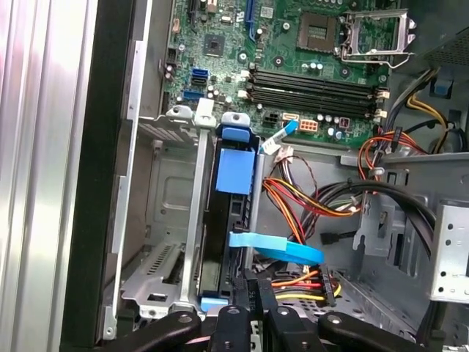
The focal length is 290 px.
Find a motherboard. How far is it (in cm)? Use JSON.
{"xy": [261, 58], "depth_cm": 31.6}
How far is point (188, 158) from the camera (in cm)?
32.8
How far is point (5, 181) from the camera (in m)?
0.322
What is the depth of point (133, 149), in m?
0.164
